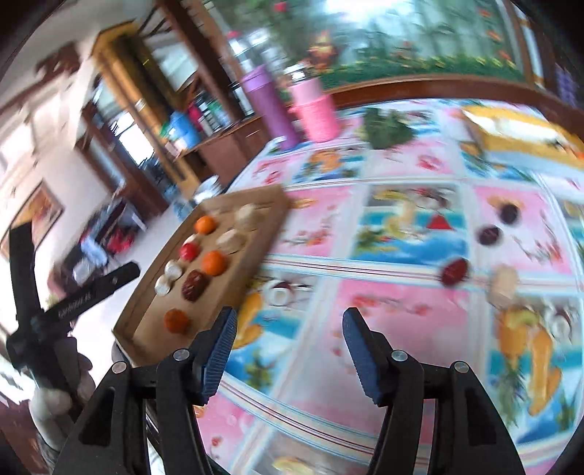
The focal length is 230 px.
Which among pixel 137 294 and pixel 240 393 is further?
pixel 137 294

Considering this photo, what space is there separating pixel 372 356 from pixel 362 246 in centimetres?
16.7

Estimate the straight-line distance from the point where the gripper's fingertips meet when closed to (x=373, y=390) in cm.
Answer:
7.2

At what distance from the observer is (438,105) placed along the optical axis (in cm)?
35.2

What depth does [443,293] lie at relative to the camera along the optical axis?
0.507 feet

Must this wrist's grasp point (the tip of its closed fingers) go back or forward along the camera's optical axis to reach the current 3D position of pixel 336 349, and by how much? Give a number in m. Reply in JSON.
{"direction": "forward", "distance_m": 0.039}

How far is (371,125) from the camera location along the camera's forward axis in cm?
33.1

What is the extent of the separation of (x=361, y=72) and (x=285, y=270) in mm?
1306

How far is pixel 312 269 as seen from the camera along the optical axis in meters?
0.24

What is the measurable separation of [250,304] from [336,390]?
0.431 ft

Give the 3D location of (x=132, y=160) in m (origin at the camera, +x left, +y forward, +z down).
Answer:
(2.562, 2.802, -1.498)

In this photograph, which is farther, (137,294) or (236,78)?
(236,78)

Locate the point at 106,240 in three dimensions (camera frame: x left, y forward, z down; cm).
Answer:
(338.1, 315.3, -22.3)

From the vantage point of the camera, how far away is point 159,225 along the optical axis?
9.864 ft

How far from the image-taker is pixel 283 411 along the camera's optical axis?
0.482 feet

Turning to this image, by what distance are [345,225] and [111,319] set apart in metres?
2.84

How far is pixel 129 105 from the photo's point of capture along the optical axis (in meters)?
1.43

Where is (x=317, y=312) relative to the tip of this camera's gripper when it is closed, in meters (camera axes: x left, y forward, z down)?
(-0.025, 0.070, 0.019)

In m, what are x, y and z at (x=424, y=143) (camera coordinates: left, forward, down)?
(-0.235, 0.302, -0.189)

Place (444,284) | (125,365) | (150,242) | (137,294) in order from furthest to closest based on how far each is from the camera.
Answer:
(150,242) → (137,294) → (444,284) → (125,365)

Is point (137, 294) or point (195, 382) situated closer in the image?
point (195, 382)

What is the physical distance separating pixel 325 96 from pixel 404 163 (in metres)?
0.24

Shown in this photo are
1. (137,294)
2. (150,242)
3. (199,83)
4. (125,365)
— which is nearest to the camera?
(125,365)

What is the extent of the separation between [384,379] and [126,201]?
13.569ft

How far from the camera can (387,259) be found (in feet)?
0.67

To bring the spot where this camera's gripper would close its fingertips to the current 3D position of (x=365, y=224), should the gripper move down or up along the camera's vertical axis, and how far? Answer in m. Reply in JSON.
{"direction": "up", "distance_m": 0.068}

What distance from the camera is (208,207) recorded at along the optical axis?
1.380 ft
